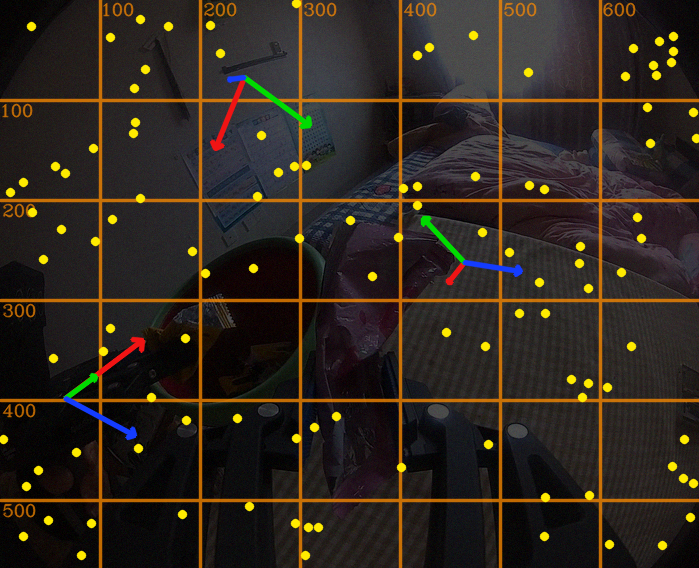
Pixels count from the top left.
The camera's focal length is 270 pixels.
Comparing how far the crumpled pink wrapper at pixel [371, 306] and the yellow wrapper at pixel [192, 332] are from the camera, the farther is the yellow wrapper.
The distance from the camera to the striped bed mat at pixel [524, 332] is 226 millimetres.
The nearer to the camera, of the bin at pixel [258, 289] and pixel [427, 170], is the bin at pixel [258, 289].
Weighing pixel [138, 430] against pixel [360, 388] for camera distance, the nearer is pixel [360, 388].
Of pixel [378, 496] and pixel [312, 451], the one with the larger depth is pixel [312, 451].
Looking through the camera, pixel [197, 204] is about 1309 millimetres away.
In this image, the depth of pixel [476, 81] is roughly 1728 millimetres.
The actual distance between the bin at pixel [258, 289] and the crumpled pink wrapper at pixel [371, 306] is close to 295 millimetres.
